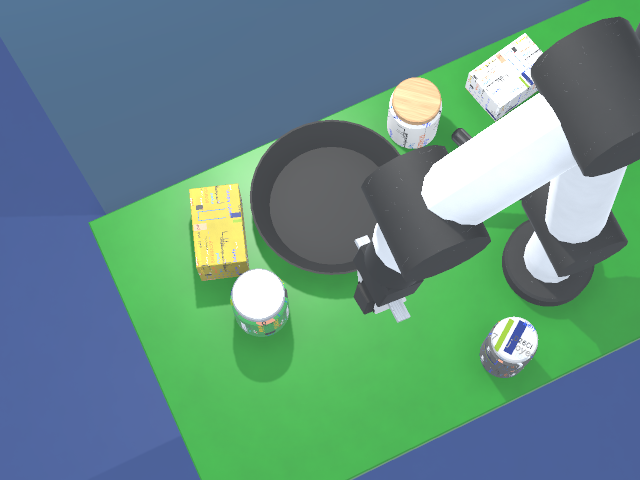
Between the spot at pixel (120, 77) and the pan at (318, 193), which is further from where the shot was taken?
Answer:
spot at pixel (120, 77)
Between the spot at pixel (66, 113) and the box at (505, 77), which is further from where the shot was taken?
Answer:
spot at pixel (66, 113)
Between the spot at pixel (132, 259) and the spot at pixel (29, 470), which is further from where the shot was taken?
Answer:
spot at pixel (29, 470)
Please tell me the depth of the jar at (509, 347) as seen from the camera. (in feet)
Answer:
4.9
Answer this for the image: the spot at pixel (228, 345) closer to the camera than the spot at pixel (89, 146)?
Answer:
Yes
